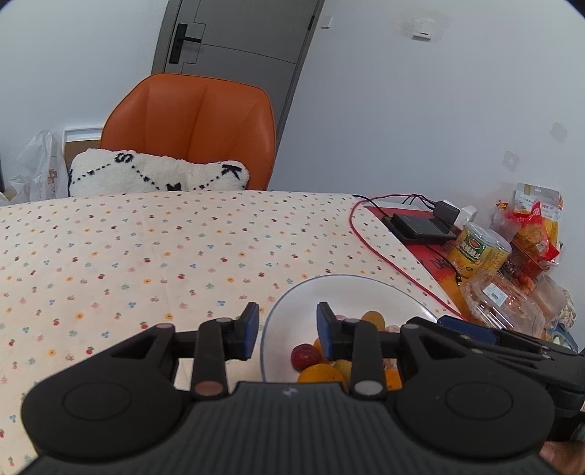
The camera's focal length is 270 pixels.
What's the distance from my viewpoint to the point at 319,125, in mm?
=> 1378 mm.
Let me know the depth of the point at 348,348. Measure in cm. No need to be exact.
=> That's 10 cm.
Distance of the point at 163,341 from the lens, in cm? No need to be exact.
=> 8 cm.
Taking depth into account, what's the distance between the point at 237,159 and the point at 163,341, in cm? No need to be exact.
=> Roughly 62 cm in a straight line.
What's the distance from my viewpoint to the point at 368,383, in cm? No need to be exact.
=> It's roughly 6 cm from the lens.
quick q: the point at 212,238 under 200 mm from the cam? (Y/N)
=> N
